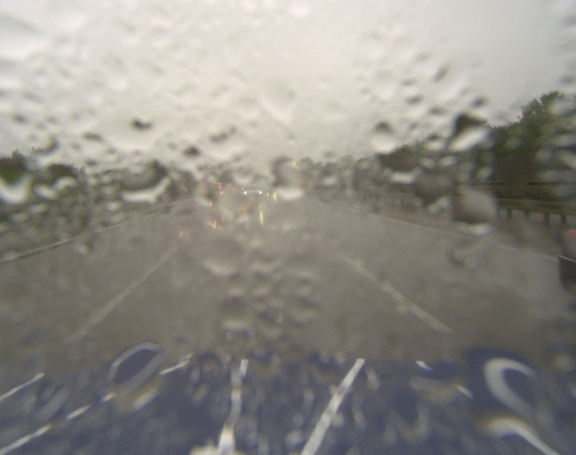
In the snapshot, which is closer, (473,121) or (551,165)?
(551,165)

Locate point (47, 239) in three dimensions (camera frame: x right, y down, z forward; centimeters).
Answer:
(-846, 46, 1106)

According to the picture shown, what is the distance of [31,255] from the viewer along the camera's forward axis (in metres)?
8.38

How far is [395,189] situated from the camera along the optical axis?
20193 millimetres

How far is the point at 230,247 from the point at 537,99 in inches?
1653

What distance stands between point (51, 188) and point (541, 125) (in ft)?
155

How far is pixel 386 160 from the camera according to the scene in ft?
261

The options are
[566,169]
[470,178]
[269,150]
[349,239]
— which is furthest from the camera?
[470,178]

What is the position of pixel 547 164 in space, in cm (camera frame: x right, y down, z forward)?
(2400, -620, 3522)

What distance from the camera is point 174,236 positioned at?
1096 cm

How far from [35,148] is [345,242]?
29367 mm

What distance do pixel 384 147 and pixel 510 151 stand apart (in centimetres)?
4143

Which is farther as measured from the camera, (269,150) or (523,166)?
(523,166)

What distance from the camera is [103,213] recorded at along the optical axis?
20741 mm

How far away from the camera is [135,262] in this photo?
24.4 ft

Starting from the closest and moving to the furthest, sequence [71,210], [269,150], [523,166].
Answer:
1. [269,150]
2. [71,210]
3. [523,166]

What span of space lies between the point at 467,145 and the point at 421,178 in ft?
30.6

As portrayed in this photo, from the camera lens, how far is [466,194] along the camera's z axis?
16377 millimetres

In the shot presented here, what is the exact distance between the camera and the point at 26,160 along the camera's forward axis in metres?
25.1

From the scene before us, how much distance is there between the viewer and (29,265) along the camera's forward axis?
7.34m

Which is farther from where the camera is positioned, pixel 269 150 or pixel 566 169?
pixel 566 169

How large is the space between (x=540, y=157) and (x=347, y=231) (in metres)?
33.8

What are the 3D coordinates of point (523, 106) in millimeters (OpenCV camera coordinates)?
(24084, -12863, 37900)
